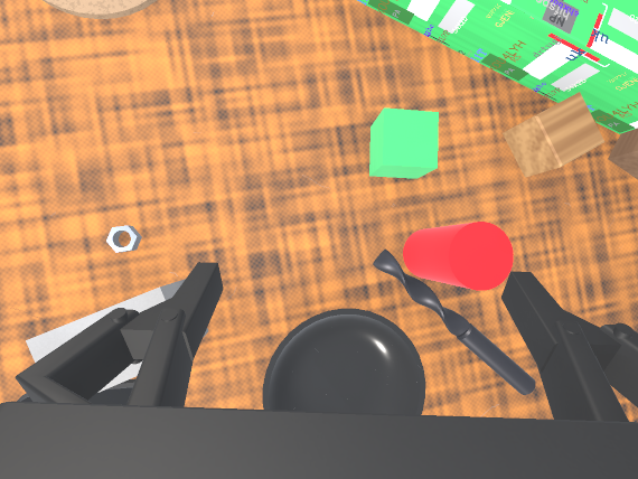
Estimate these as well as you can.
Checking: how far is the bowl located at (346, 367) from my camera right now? About 0.20 meters
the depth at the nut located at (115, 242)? About 0.19 meters
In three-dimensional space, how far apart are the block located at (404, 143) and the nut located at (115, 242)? About 0.16 meters
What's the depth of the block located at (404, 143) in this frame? About 0.18 meters
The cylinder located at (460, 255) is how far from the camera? About 0.15 meters
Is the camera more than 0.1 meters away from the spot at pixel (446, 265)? Yes
